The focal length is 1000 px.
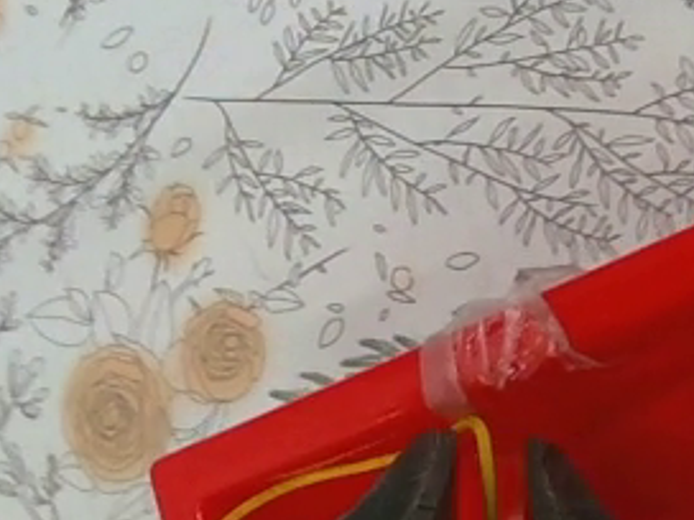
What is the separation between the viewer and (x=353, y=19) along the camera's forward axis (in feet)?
0.843

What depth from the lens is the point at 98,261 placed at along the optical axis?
11.66 inches

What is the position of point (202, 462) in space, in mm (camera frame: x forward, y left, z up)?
(167, 23, -33)

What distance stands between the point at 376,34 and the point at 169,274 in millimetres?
86

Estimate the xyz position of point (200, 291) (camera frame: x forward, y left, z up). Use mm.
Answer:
(275, 38, -9)

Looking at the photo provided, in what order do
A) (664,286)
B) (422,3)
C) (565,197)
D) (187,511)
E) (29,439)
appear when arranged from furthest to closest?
(29,439) → (422,3) → (565,197) → (187,511) → (664,286)

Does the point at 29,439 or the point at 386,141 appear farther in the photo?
the point at 29,439

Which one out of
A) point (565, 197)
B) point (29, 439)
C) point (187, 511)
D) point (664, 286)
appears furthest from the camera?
point (29, 439)

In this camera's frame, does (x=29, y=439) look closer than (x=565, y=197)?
No

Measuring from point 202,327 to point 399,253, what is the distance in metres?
0.062

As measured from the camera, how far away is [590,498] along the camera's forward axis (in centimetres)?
10.8

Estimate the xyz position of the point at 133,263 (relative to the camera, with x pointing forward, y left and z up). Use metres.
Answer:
(0.289, 0.058, -0.002)

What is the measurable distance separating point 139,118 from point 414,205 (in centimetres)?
9.3

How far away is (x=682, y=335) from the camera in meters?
0.130

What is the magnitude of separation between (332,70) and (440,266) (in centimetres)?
5.9

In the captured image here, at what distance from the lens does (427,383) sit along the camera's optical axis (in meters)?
0.146

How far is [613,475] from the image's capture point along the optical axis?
0.669 ft

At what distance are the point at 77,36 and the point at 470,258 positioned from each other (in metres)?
0.146

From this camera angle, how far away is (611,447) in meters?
0.204

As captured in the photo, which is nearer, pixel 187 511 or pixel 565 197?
pixel 187 511

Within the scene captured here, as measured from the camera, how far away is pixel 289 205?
0.262 metres

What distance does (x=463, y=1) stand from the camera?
0.789 ft

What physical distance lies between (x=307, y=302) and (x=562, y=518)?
0.517 feet
